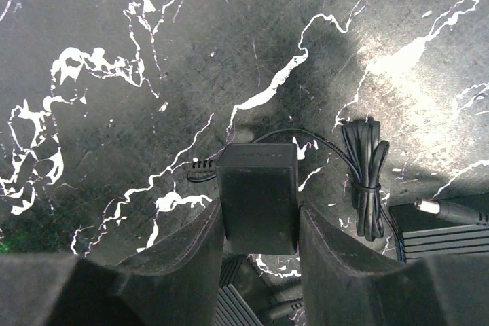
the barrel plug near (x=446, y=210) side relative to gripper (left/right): right
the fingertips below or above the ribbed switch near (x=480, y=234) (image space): above
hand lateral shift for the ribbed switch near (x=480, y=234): right by 10.9cm
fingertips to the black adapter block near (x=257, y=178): 3.0cm
